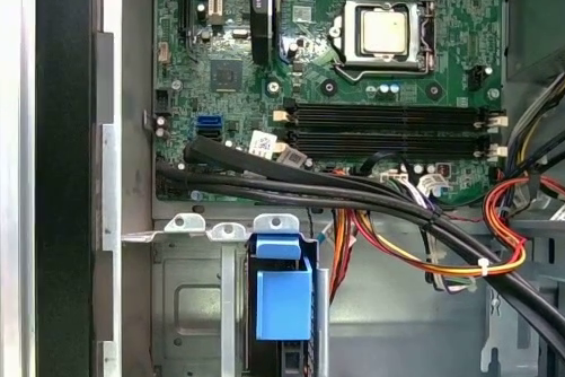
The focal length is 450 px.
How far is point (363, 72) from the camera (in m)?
0.31
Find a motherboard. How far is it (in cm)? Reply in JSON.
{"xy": [310, 60], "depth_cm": 31.1}
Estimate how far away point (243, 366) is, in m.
0.17
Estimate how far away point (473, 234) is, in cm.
32.5
